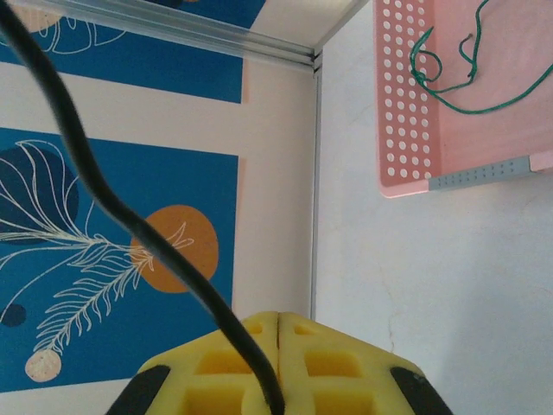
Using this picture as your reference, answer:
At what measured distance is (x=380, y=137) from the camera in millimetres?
342

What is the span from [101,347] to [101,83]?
458mm

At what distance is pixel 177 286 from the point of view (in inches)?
24.42

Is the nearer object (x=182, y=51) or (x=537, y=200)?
(x=537, y=200)

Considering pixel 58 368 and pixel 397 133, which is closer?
pixel 397 133

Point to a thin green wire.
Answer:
(473,71)

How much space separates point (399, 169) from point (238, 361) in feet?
1.02

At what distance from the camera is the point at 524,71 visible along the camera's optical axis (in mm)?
291

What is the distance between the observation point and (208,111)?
664mm

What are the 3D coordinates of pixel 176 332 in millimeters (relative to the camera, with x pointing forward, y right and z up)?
(614, -178, -227)

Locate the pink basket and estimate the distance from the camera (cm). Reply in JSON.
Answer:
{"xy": [405, 95], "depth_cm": 35.8}

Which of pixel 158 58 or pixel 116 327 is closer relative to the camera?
pixel 116 327

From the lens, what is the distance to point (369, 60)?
1.667 ft

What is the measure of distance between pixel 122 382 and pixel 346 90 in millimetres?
623

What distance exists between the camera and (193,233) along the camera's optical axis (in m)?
0.64

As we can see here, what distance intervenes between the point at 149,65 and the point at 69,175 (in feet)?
0.80

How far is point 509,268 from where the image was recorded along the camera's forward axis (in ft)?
0.97

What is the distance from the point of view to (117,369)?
1.889 ft

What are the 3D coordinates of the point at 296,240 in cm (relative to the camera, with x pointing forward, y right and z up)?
(71.7, 4.6, -7.0)
